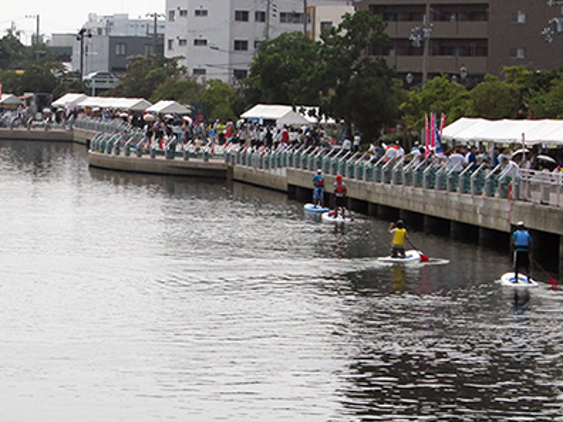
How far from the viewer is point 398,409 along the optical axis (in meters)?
27.4

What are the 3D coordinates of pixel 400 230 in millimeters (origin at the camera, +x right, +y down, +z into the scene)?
(3634, 613, 48537)

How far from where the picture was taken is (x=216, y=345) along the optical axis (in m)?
33.1

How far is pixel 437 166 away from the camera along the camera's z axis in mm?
58622

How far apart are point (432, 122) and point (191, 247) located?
15.2 metres

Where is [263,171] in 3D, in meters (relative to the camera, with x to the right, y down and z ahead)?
(-0.91, -2.02, 79.57)

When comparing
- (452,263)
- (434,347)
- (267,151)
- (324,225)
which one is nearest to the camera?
(434,347)

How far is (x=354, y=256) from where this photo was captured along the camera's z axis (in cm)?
5033

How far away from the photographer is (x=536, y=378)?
3051cm

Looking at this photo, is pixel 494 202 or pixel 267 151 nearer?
pixel 494 202

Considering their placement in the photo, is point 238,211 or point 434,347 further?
point 238,211

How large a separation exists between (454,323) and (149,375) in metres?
9.68

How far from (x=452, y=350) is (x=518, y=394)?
4.44 m

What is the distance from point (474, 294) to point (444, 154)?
25.2 meters

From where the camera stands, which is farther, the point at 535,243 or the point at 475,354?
the point at 535,243

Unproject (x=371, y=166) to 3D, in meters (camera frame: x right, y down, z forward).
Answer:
(3.68, -1.80, 64.49)

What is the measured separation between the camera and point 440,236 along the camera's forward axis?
57.5m

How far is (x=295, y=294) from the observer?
41013 millimetres

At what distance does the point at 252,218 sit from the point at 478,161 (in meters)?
9.97

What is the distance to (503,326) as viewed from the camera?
36777mm

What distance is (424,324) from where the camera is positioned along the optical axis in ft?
120

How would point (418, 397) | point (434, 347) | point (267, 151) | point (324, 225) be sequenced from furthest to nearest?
point (267, 151)
point (324, 225)
point (434, 347)
point (418, 397)

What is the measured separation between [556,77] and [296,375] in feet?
176
